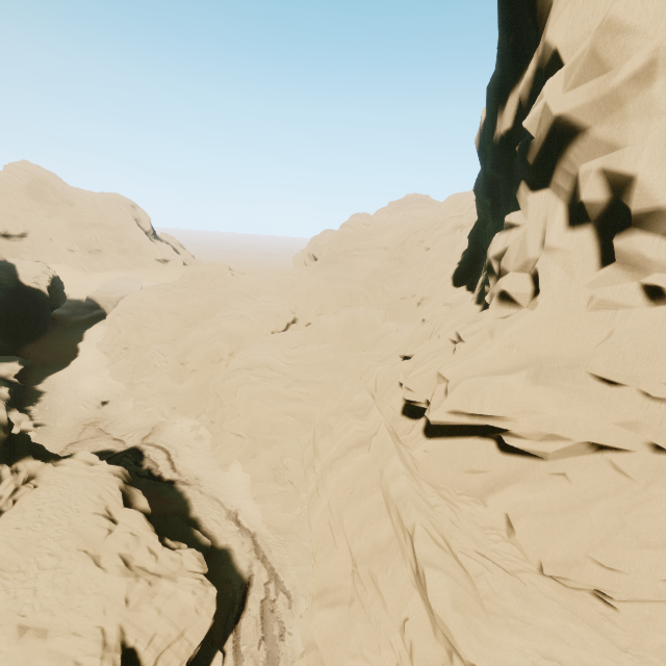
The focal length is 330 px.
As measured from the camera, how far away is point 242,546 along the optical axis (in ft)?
80.3

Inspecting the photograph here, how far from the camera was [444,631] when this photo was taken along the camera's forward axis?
600cm

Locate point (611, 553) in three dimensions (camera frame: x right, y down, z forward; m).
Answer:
(5.80, 4.59, 6.94)

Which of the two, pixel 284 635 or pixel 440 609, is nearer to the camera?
pixel 440 609

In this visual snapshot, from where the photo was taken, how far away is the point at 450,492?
9352 mm

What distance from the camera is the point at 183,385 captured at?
40.7m

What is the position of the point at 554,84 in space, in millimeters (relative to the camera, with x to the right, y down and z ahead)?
(4560, -5118, 6867)

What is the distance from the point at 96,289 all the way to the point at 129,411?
141 feet

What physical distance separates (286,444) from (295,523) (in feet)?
20.2

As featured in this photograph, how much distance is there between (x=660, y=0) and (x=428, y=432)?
1017 cm

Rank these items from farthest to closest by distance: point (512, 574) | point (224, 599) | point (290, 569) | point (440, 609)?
point (290, 569) → point (224, 599) → point (512, 574) → point (440, 609)

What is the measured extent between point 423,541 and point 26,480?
83.0 ft

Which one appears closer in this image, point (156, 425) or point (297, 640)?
point (297, 640)

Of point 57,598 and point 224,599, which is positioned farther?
point 224,599

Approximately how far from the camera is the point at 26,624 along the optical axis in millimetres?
13844

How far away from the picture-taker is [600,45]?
19.6ft

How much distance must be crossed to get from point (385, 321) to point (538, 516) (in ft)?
87.2

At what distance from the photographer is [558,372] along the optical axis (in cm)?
782

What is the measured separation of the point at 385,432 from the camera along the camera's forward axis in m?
9.81

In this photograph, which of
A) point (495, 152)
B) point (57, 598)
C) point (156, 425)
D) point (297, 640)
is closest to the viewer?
point (495, 152)

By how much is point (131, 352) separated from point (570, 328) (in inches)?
2006

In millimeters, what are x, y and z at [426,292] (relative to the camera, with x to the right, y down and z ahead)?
(10829, -4658, 38719)

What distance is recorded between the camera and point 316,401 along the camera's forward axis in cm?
3008
